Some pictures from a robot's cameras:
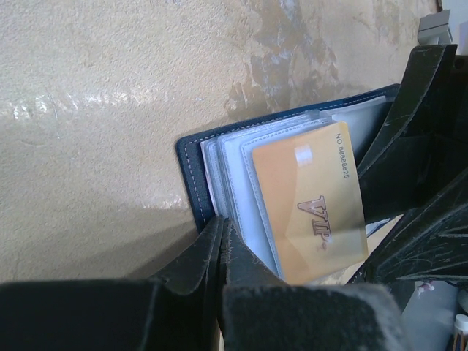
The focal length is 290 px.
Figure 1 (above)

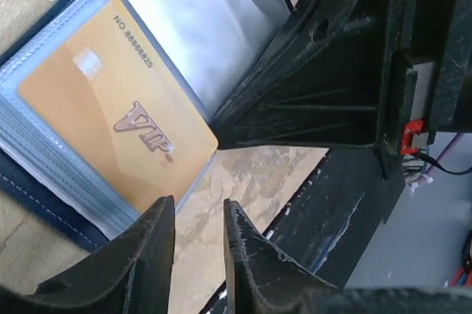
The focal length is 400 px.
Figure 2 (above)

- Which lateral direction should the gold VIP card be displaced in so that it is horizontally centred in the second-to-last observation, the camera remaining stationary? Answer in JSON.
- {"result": "left"}
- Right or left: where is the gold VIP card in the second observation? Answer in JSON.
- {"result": "left"}
